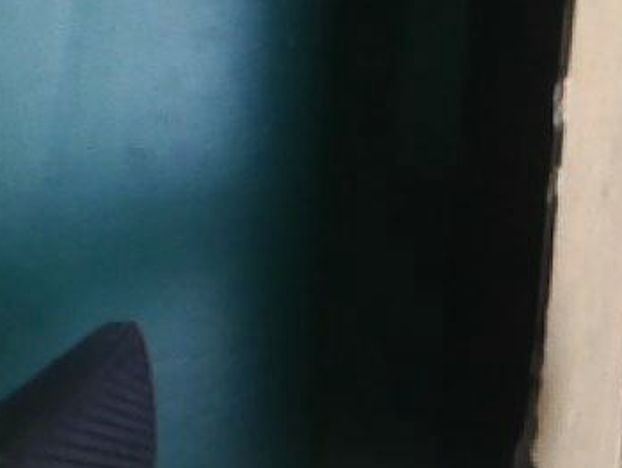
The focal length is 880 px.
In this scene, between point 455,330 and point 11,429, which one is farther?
point 455,330

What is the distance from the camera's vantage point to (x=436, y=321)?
194mm

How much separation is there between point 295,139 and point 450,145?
0.121ft

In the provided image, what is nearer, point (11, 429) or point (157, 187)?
point (11, 429)

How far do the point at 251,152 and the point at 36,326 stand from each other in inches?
1.86

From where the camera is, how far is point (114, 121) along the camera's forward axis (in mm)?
155

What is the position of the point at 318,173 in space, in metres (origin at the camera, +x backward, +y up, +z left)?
(-0.174, 0.012, -0.002)

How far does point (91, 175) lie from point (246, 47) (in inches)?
1.41

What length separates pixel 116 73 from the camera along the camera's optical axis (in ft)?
0.502

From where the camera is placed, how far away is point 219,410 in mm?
175

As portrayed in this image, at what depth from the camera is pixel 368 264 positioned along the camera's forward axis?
0.184 meters

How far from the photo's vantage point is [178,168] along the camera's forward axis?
0.161m

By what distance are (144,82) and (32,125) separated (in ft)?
0.064

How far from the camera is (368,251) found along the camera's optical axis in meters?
0.183

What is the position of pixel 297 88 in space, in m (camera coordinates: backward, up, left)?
(-0.169, 0.028, 0.003)

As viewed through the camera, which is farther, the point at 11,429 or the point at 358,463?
the point at 358,463

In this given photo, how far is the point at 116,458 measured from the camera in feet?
0.366

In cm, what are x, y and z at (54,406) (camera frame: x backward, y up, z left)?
(-9.8, -1.8, 2.6)

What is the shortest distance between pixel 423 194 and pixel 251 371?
5.0 centimetres

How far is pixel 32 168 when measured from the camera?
150 millimetres
